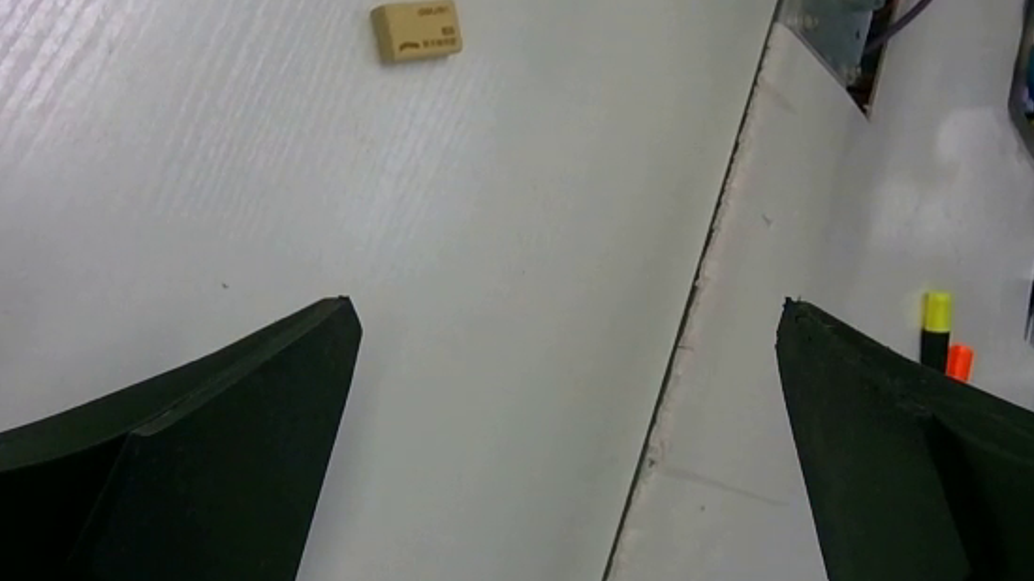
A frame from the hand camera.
Let's figure out how wide the tan eraser is. 0.022 m
Depth estimate for the tan eraser, please. 0.295 m
In the real world, how long is the tan eraser? 0.033 m
